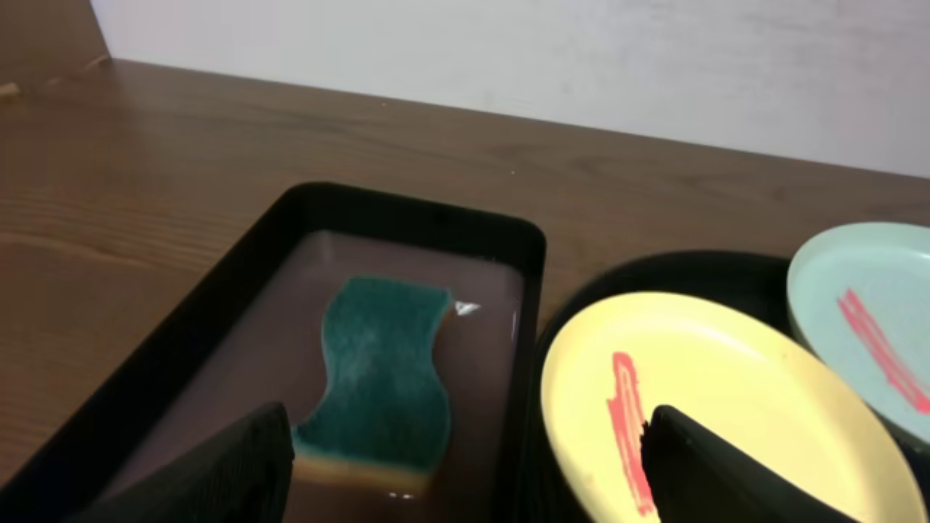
**Question:** Because of the wet black tray @ (734,278), which side of the frame is the risky lane, right or left?
**Answer:** right

**Question:** If this photo were flipped top-to-bottom, on which side of centre would the plate @ (695,358) be: right or left?
**Answer:** right

**Question:** Which direction, right or left, would you tug the wet black tray @ (734,278) to get it farther from the middle of the image?
**Answer:** right

**Question:** A stop to keep the green sponge from being dragged toward the gripper should go on which side of the green sponge, left or right, in the camera's view?
**Answer:** right

